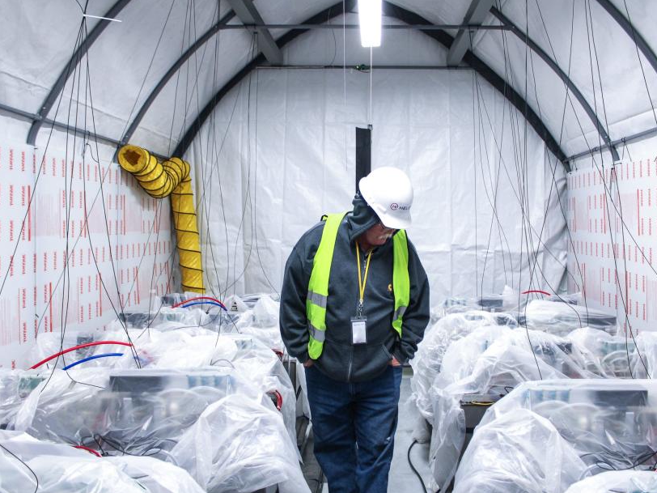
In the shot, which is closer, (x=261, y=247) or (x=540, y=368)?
(x=540, y=368)

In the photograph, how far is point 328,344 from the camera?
183 cm

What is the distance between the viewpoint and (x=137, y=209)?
4909mm

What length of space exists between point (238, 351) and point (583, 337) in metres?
1.81

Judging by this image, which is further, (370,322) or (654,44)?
(654,44)

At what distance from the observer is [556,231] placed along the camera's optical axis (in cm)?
581

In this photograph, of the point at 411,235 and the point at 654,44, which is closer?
the point at 654,44

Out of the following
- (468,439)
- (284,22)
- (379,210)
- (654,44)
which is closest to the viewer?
(379,210)

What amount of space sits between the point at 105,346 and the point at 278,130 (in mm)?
3488

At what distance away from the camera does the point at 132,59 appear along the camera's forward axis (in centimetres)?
401

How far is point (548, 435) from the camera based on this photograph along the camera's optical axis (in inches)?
68.4

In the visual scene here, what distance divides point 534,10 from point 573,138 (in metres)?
1.48

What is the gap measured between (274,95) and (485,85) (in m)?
2.22

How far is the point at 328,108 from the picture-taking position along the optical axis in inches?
231

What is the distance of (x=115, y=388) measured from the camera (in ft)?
6.61

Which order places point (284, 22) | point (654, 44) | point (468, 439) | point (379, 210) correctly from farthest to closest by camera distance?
1. point (284, 22)
2. point (654, 44)
3. point (468, 439)
4. point (379, 210)

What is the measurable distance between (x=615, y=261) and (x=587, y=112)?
128 centimetres

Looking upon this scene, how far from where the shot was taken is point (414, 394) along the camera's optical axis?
355 cm

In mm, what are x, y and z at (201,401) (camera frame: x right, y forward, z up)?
(-443, 1968, -544)

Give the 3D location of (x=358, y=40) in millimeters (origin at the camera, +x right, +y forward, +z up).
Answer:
(312, 5844, 2159)

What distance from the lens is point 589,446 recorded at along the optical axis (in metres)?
1.86

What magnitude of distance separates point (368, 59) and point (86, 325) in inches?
152

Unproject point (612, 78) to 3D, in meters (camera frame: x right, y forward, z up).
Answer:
(2.05, 3.95, 1.22)
